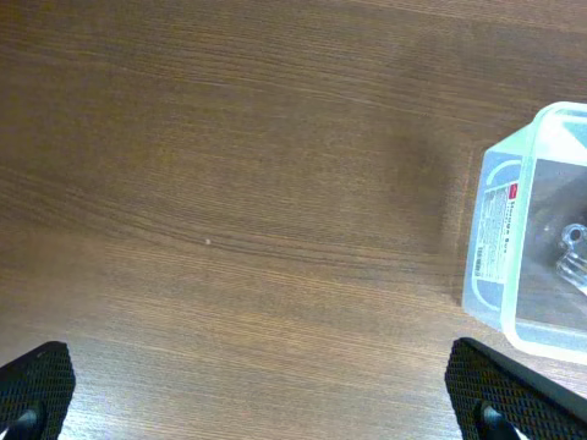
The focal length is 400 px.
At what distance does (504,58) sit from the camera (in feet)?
1.352

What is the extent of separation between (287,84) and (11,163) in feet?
0.986

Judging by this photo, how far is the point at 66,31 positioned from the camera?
40.4cm

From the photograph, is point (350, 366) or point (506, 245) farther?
point (350, 366)

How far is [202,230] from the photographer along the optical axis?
0.393 meters

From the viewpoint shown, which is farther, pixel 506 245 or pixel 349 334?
pixel 349 334

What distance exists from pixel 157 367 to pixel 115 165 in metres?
0.208

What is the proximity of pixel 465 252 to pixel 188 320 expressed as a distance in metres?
0.279

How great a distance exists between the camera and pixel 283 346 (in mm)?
388

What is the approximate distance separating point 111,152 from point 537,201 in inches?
16.76

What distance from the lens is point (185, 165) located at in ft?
1.303

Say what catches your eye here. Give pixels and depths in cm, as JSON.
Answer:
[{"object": "container", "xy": [580, 113], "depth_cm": 30.5}]

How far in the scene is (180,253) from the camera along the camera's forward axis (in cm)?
39.1

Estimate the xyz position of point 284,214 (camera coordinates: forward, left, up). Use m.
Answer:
(0.396, 0.010, 0.005)

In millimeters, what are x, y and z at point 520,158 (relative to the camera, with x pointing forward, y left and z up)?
(311, -170, 47)

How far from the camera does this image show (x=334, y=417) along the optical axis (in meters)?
0.384

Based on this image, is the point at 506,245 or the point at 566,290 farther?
the point at 566,290

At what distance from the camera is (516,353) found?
39.2cm
